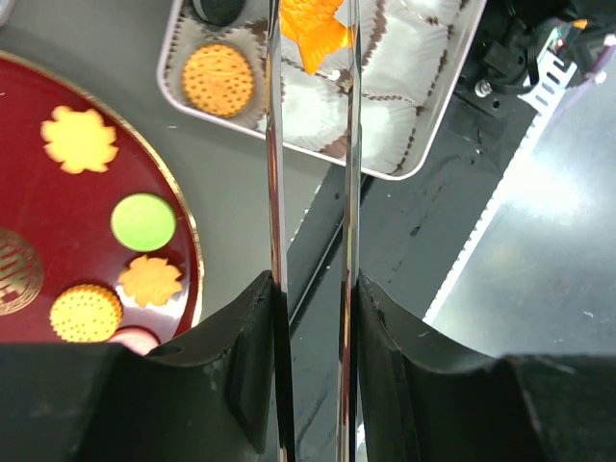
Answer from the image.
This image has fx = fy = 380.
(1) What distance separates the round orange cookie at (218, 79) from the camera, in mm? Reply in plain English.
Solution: In this image, the depth of the round orange cookie at (218, 79) is roughly 258 mm.
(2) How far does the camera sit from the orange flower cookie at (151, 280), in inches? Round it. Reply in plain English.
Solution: Seen from the camera, the orange flower cookie at (151, 280) lies at a depth of 11 in.
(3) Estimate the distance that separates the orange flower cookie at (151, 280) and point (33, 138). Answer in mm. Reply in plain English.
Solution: A string stretched from the orange flower cookie at (151, 280) to point (33, 138) would measure 126 mm.
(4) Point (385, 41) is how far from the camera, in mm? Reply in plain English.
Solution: Relative to the camera, point (385, 41) sits at a depth of 274 mm.
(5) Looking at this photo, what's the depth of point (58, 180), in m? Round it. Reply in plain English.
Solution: The distance from the camera to point (58, 180) is 0.26 m.
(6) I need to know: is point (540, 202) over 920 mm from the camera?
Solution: no
